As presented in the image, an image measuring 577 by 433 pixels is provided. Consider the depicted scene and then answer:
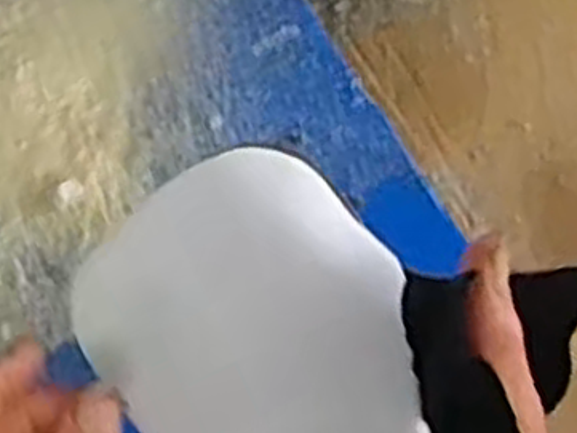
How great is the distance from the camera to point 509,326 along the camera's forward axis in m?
0.359

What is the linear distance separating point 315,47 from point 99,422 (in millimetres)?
272

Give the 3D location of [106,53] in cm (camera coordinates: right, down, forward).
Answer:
(-9.1, -8.2, 55.5)

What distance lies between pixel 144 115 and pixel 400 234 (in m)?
0.137

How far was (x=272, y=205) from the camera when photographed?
37.0cm

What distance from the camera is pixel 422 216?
1.788 ft

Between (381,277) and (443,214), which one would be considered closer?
(381,277)

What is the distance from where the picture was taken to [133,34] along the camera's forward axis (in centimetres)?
55.9

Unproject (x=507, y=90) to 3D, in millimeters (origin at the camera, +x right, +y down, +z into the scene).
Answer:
(109, -64, 572)

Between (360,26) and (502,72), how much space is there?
0.075 meters

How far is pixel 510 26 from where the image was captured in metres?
0.582

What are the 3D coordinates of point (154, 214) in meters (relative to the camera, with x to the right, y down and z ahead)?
(-0.045, -0.001, 0.371)

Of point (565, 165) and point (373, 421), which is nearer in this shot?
point (373, 421)

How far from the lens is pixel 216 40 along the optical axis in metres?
0.563

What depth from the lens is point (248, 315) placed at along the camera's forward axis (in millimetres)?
370

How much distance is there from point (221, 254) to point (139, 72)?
210mm

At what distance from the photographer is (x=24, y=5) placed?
561mm

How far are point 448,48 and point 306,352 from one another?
0.841 ft

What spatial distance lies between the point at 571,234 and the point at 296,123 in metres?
0.142

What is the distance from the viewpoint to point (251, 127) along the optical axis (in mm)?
554
